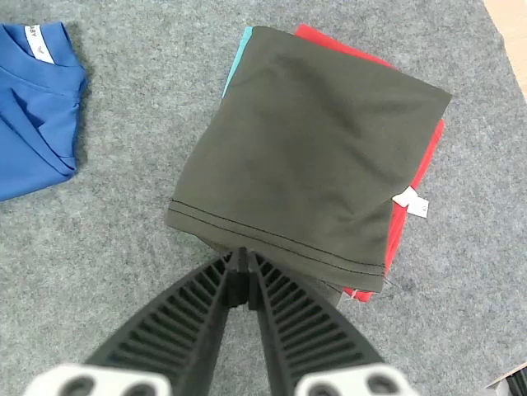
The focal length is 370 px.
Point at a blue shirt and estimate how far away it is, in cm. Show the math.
Position in the image: (32, 124)
Edge pixels: (44, 25), (44, 187)
Size in the image = 187 - 25 = 162 px
Physical size ≈ 12.8 cm
Distance from the camera = focal length × physical size / size in the image = 370 × 12.8 / 162 = 29.2 cm
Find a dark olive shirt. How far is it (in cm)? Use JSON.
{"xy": [312, 164], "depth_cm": 26.6}
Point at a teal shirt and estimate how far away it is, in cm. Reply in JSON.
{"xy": [245, 43], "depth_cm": 29.9}
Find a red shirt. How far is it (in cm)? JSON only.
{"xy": [397, 226], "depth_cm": 27.5}
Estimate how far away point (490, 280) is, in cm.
34.4
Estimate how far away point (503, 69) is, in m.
0.383
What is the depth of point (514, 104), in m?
0.379
